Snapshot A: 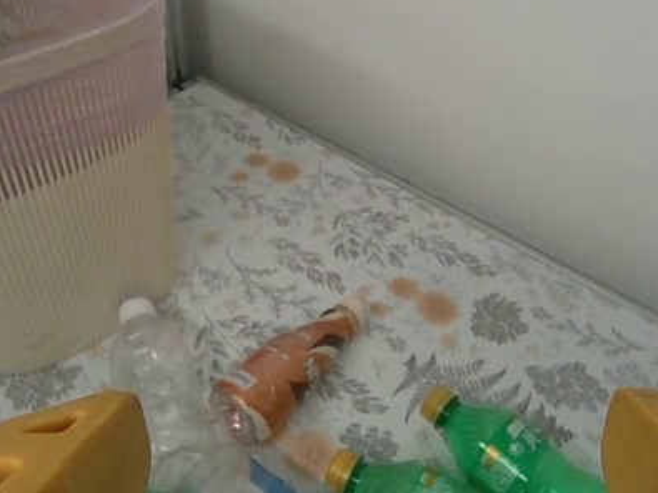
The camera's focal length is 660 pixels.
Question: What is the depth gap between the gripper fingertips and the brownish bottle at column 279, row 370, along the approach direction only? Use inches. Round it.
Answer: 13

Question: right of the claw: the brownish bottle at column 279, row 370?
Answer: No

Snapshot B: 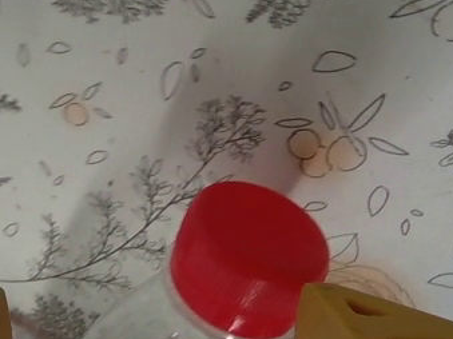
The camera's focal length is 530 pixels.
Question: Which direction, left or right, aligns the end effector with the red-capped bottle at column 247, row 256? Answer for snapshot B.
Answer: right

